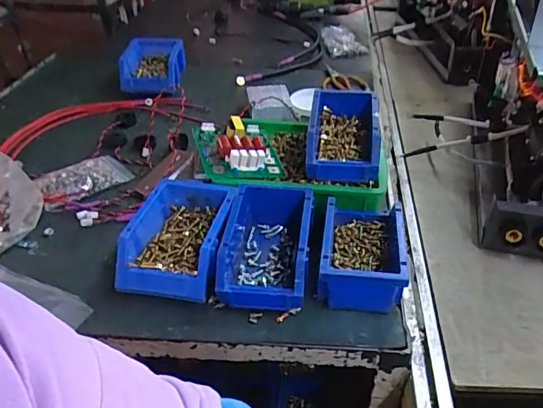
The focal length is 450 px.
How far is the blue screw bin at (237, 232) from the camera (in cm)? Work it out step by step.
Endpoints: (263, 186), (263, 310)
Physical span: about 15.9 cm
Span in pixels = 310 - 186 = 124 px
Depth = focal length * physical span / span in pixels = 450 * 15.9 / 124 = 57.7 cm
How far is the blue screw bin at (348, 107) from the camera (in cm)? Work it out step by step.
Endpoints: (343, 90), (343, 182)
Physical span: about 13.9 cm
Span in pixels = 182 - 90 = 92 px
Depth = focal length * physical span / span in pixels = 450 * 13.9 / 92 = 68.0 cm
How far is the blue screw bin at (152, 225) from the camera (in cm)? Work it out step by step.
Endpoints: (185, 179), (166, 297)
Physical span: about 15.4 cm
Span in pixels = sqrt((185 - 166)^2 + (297 - 179)^2) = 120 px
Depth = focal length * physical span / span in pixels = 450 * 15.4 / 120 = 57.8 cm
